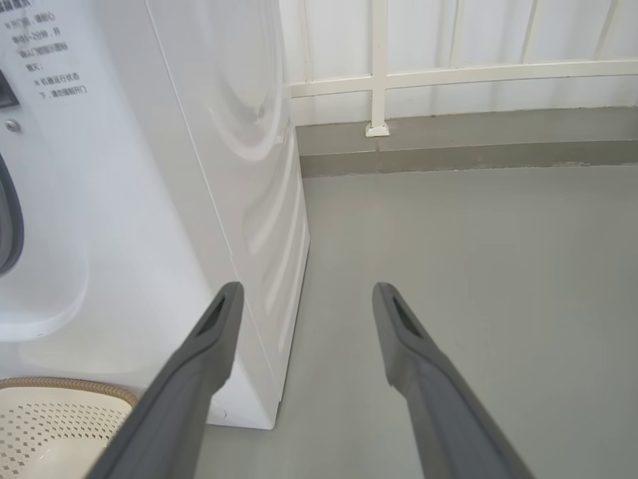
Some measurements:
Which lies at the greater depth: the white railing at (470, 76) or the surface at (74, 429)?
white railing at (470, 76)
Which lies at the greater depth: the surface at (615, 287) or the surface at (490, 89)?
surface at (490, 89)
Which lies at the greater depth: the surface at (575, 324) or the surface at (545, 265)?
surface at (545, 265)
Which lies at the greater depth: the surface at (524, 422) or the surface at (392, 79)?
surface at (392, 79)
Say how far the white railing at (470, 76) is from the surface at (490, 89). (Unit: meters) Number only.
0.189
How far is the surface at (74, 429) located from the surface at (392, 79), in meters? Number only.
1.182
